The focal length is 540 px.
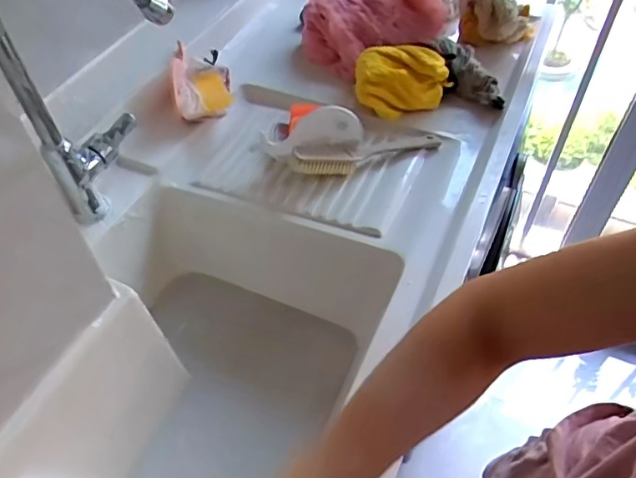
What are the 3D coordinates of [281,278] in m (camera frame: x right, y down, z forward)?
(-0.056, 0.061, 0.824)

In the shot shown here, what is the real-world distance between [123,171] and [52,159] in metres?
0.141

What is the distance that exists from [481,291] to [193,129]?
1.966 feet

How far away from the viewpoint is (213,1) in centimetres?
114.2

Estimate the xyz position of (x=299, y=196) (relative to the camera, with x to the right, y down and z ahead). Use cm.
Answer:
(-2.6, -5.9, 75.5)

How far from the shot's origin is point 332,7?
3.022 feet

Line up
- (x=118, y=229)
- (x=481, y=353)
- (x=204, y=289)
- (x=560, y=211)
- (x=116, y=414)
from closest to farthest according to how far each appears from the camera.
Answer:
(x=481, y=353), (x=116, y=414), (x=118, y=229), (x=204, y=289), (x=560, y=211)

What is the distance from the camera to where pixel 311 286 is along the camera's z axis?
81.6 cm

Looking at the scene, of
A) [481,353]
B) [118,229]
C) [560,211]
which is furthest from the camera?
[560,211]

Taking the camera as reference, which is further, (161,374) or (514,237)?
(514,237)

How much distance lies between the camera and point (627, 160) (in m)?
1.345

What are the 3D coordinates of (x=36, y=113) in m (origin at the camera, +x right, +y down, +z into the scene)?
(-0.333, -0.148, 0.633)

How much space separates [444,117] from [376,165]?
0.148 meters

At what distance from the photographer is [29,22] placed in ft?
2.710

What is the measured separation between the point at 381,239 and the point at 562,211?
1091mm

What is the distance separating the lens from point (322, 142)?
0.771 meters

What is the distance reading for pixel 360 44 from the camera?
2.925 ft

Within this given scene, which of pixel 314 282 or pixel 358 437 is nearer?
pixel 358 437

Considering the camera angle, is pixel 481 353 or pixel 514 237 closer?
pixel 481 353

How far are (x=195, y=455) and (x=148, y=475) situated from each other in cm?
6.2

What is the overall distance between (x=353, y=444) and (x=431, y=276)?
1.025ft

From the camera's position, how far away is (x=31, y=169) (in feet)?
2.184

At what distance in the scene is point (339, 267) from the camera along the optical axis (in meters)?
0.809
